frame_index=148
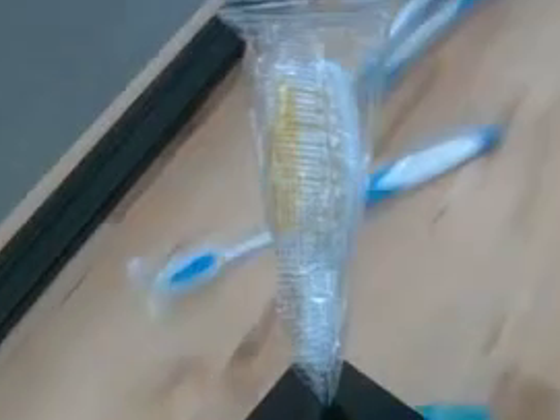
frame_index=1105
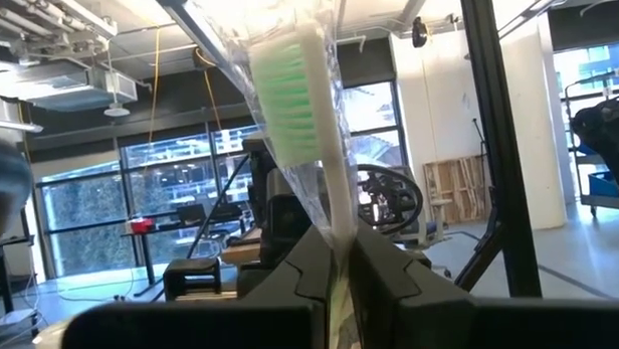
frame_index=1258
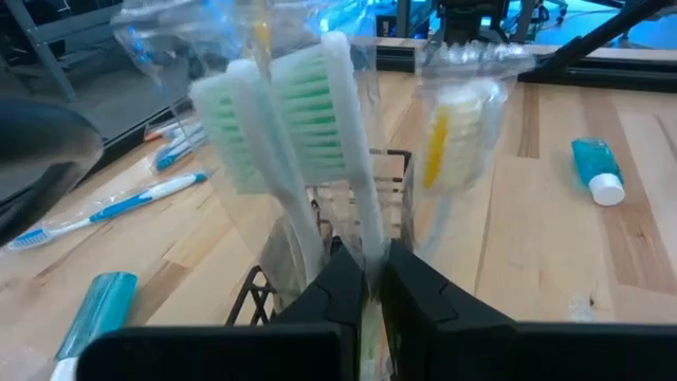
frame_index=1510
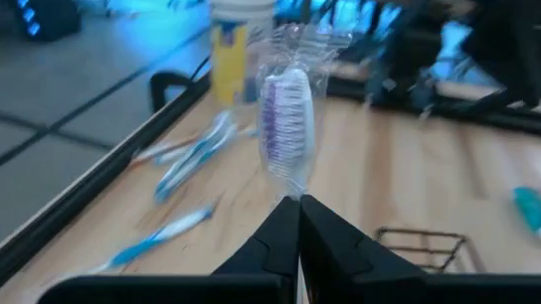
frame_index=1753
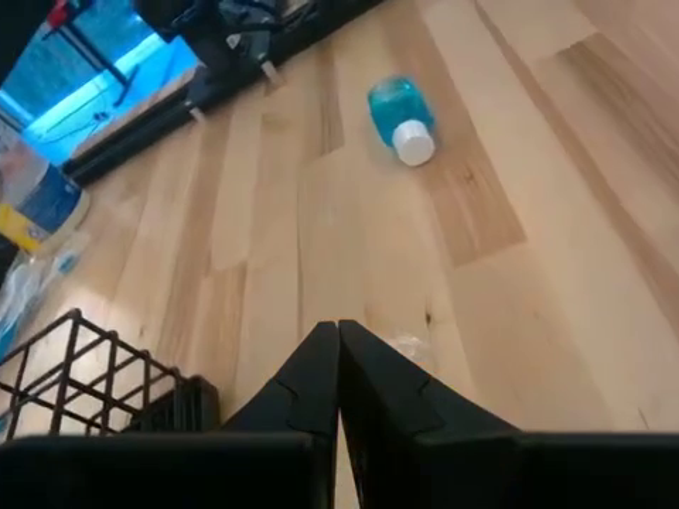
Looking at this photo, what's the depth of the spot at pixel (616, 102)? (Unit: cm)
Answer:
around 26.1 centimetres
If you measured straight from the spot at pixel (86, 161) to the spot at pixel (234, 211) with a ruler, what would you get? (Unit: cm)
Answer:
around 39.0 centimetres
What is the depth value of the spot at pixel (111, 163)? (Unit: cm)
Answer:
around 61.0 centimetres
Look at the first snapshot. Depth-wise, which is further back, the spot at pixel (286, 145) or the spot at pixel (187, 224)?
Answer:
the spot at pixel (187, 224)
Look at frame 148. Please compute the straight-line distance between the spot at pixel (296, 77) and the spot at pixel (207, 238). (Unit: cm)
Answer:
around 21.6 centimetres
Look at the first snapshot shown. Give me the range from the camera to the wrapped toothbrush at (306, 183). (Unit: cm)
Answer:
around 10.6 centimetres
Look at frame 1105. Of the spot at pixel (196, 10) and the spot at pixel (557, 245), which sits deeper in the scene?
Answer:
the spot at pixel (557, 245)
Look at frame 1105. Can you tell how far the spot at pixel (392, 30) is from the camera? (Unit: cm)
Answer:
around 434.3 centimetres
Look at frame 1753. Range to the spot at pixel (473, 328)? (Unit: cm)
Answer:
around 22.1 centimetres
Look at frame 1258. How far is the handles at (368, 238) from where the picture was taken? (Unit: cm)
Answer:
around 8.9 centimetres
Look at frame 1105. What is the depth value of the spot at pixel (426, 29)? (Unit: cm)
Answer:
around 415.0 centimetres
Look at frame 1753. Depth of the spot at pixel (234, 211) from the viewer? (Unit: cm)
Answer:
around 38.8 centimetres
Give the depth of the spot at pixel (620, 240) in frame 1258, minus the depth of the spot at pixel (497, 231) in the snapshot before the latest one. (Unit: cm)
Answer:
-11.2 centimetres
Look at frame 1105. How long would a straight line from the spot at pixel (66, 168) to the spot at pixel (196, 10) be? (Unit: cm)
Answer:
around 382.1 centimetres
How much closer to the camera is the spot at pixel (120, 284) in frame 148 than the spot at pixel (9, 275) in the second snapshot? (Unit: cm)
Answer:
342.5 centimetres
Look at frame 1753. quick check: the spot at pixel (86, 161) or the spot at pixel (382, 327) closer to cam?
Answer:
the spot at pixel (382, 327)
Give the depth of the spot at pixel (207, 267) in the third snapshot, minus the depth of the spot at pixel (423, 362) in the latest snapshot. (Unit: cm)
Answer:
7.0 centimetres
